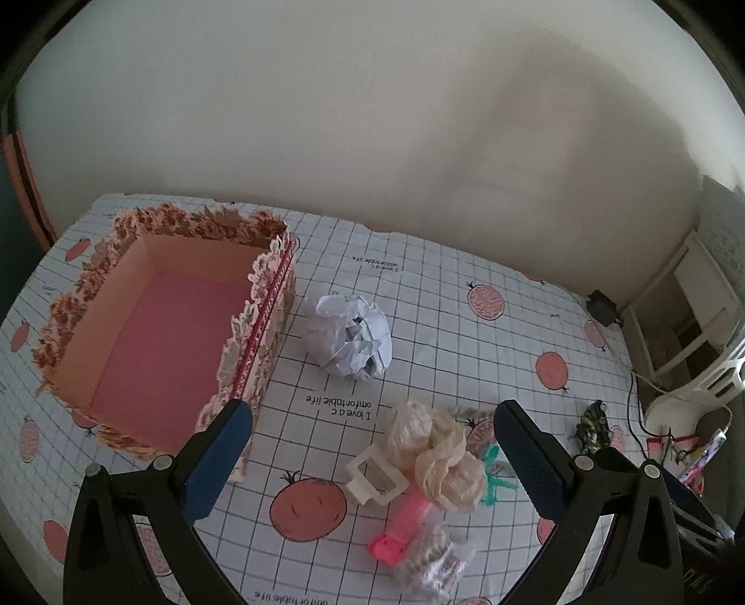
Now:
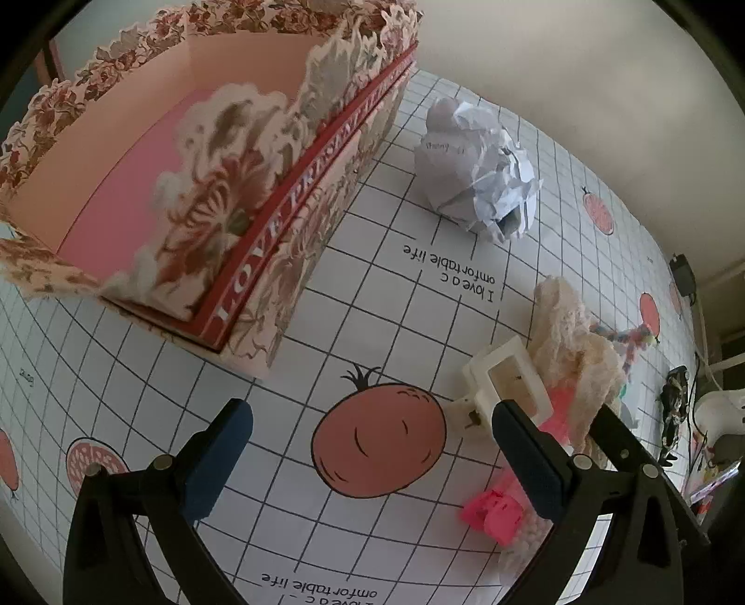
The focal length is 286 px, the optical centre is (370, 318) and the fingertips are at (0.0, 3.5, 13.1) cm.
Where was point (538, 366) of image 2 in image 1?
[390, 460]
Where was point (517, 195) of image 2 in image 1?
[364, 354]
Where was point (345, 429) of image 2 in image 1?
[286, 504]
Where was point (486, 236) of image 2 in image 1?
[359, 378]
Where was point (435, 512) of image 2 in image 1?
[350, 549]
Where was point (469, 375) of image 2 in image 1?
[349, 469]
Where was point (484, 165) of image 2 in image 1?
[338, 342]
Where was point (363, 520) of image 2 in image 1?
[306, 554]
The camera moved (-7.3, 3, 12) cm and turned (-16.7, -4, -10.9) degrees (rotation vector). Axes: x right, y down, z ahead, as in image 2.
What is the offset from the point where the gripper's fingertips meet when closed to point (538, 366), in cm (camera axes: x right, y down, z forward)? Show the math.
Same point in image 1: (390, 460)
Lens distortion: too large to triangulate
Depth ~ 13.1 cm
Right of the camera ~ 8.8 cm
Down from the camera ~ 2.5 cm
From the fingertips = (right, down, depth) - fingertips = (8.8, 2.5, 13.1) - (0.0, 3.5, 13.1) = (8.8, -1.0, 0.0) cm
Is that point where the fingertips would close? no
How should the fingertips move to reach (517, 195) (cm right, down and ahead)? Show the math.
Same point in image 1: (364, 354)
Lens distortion: too large to triangulate
Depth ~ 14.4 cm
Right of the camera ~ 8.8 cm
Down from the camera ~ -7.4 cm
From the fingertips = (right, down, depth) - fingertips = (8.8, -7.4, 14.4) - (0.0, 3.5, 13.1) = (8.8, -10.9, 1.3) cm
Is that point where the fingertips would close? no
